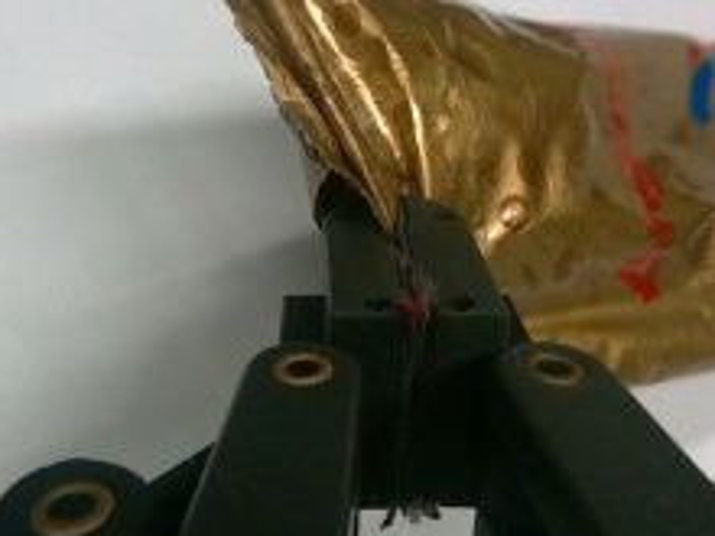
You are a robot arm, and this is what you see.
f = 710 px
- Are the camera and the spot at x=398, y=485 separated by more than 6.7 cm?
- yes
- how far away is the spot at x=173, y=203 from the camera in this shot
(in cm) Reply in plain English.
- The distance from the camera to the spot at x=173, y=203 is 17.1 cm.
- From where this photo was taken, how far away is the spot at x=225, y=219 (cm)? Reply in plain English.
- From the look of it, the spot at x=225, y=219 is 17.1 cm from the camera.
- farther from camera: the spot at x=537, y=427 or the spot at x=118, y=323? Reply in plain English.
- Ranking the spot at x=537, y=427 and the spot at x=118, y=323 by depth, the farther comes out as the spot at x=118, y=323.
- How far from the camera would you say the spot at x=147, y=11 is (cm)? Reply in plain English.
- The spot at x=147, y=11 is at a depth of 20.2 cm.
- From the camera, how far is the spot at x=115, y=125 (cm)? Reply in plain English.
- The estimated depth of the spot at x=115, y=125 from the camera is 18.0 cm.
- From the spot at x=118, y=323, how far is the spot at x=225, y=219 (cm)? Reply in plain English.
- The spot at x=225, y=219 lies at a distance from the spot at x=118, y=323 of about 3.6 cm.
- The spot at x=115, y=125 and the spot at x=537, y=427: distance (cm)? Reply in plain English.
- Between the spot at x=115, y=125 and the spot at x=537, y=427, the distance is 14.7 cm.
